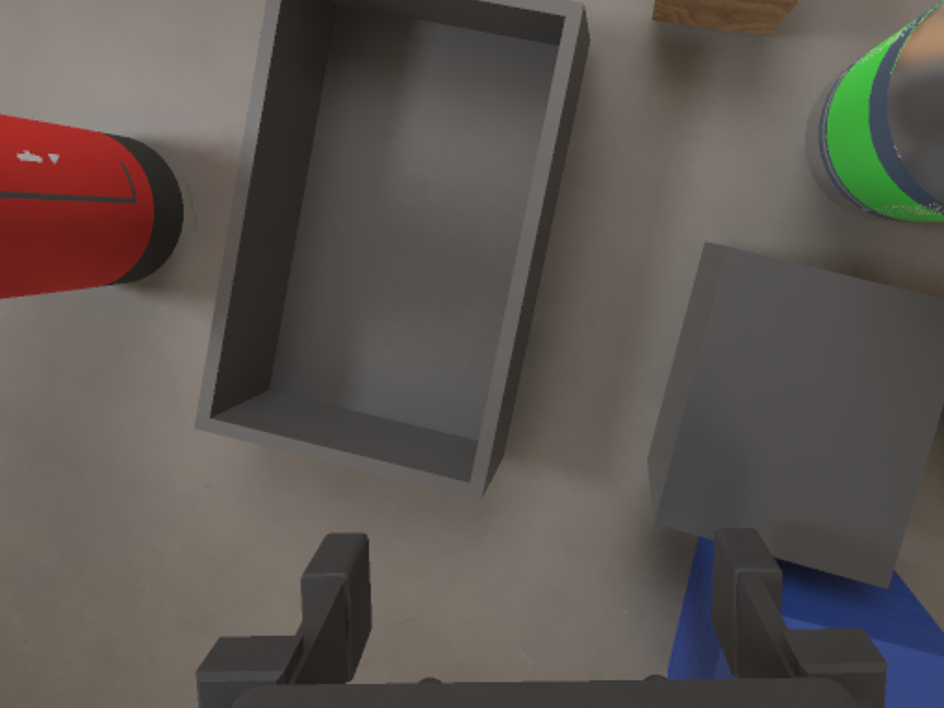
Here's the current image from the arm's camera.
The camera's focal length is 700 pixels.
What's the lateral misalignment of the tray at column 392, row 219 relative to the jaws?
A: 4.7 cm to the right
B: 4.7 cm to the left
B
Where do I need to move, side to side and up and down, to be pointing at the block at column 802, row 410?
A: 6.3 cm to the right, 3.5 cm down
B: 6.3 cm to the right, 3.5 cm up
C: 6.3 cm to the left, 3.5 cm up
D: 6.3 cm to the left, 3.5 cm down
B
Does the extended centerline of the gripper come within 5 cm of the spot at column 434, row 269?
A: No
B: Yes
A
how far sideways is the spot at column 177, row 221 from the tool tip
A: 11.9 cm to the left
B: 11.9 cm to the right
A
Please tell me how far I should go up or down in the tool frame to center on the tray at column 392, row 219.
A: 7.8 cm up
B: 7.8 cm down
A
How far above or below the gripper's pointing line is the spot at column 177, row 221 in the wrist camera image?
A: 7.7 cm up
B: 7.7 cm down
A
How far away along the pointing direction is the tray at column 392, row 219 from the gripper fingertips?
A: 11.4 cm
B: 17.6 cm
C: 7.3 cm
D: 27.4 cm
C
